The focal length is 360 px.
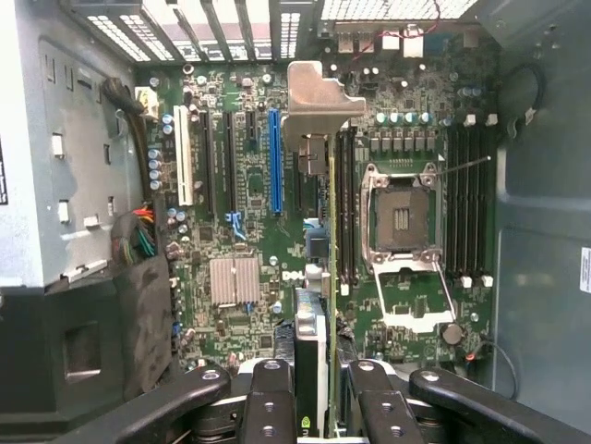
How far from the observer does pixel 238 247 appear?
33.4cm

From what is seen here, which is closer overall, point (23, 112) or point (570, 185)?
point (23, 112)

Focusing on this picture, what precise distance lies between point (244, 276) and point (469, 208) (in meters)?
0.219

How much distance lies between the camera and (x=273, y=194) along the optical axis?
0.323 meters

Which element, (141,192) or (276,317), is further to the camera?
(276,317)

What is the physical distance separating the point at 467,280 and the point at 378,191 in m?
0.115

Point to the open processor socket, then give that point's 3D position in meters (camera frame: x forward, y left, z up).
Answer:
(404,216), at (0.339, -0.102, 0.009)

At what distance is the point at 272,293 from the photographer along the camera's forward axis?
34.2cm

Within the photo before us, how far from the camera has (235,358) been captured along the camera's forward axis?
1.139 feet

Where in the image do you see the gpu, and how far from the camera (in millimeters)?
(318, 334), 127 millimeters

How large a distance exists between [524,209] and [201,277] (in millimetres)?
289

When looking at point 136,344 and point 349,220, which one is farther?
point 349,220

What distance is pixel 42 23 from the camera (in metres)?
0.199

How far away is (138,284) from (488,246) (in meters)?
0.309

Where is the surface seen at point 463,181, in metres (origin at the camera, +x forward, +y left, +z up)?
(0.337, -0.157, 0.041)

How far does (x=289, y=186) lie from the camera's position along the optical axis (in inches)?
13.08

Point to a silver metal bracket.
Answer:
[319, 96]

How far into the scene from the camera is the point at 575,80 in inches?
9.68

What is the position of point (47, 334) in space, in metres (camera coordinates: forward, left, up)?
(0.191, 0.131, -0.057)

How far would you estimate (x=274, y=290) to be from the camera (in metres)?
0.343

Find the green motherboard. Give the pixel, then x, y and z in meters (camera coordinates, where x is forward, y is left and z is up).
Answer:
(241, 232), at (0.336, 0.049, -0.006)
